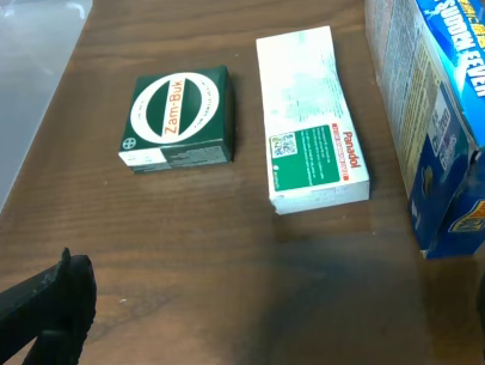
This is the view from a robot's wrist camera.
jaw tips to the green Zam-Buk box seen at x=182, y=115 forward along the gripper's axis (inches)	5.8
the white-green Panadol box seen at x=313, y=120 depth (from camera) (inches)	8.4
the green Zam-Buk box seen at x=182, y=115 L/R of the fingertips	left
offset from gripper axis to the long blue box seen at x=450, y=77 (inches)	right by 2.1 and up by 1.6
the white-green Panadol box seen at x=313, y=120 lateral position vs fingertips (inches)	right by 0.6
sensor-to-long blue box seen at x=450, y=77 distance (inches)	4.8
